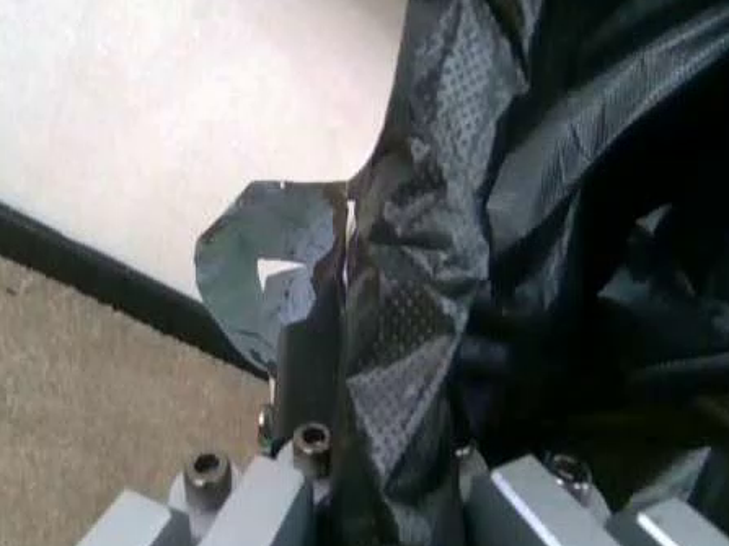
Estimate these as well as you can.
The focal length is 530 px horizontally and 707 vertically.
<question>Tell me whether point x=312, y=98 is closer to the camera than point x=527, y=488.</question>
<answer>no</answer>
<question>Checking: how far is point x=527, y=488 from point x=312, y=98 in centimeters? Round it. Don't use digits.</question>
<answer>forty-three centimetres</answer>
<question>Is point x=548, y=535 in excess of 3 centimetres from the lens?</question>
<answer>yes</answer>
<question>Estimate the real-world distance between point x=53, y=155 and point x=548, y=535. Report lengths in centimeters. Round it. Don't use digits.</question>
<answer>fifty-two centimetres</answer>
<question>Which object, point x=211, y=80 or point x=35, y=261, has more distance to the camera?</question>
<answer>point x=35, y=261</answer>
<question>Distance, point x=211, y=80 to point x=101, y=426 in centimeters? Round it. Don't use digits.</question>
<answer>twenty-eight centimetres</answer>
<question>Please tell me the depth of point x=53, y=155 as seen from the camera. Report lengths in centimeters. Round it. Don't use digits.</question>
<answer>forty-seven centimetres</answer>
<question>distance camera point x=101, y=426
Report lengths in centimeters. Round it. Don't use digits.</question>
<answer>fifty-one centimetres</answer>
